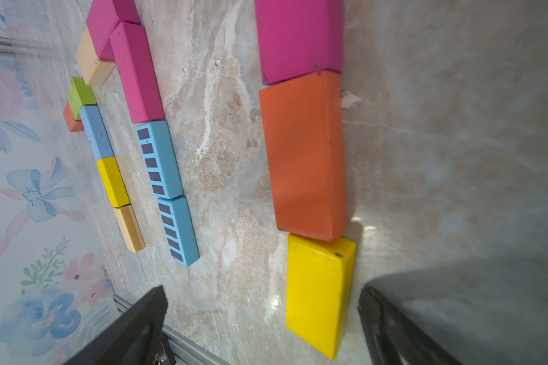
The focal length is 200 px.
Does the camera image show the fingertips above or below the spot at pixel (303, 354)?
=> In the camera image, the fingertips are above the spot at pixel (303, 354).
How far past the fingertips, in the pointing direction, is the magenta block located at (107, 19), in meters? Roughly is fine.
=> 0.12 meters more.
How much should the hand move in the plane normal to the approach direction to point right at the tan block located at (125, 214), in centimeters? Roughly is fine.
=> Move the gripper 19 centimeters left and 7 centimeters down.
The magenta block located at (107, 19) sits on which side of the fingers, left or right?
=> Looks like left.
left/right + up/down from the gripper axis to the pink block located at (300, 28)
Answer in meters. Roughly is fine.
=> Shift 0.01 meters right and 0.10 meters up.
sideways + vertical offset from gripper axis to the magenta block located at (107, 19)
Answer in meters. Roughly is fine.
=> Move 0.12 meters left and 0.12 meters up.
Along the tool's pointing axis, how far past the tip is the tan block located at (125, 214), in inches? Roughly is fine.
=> Something like 6 inches.
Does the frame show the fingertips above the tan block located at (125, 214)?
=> No.
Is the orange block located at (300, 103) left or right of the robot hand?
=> Right, I think.
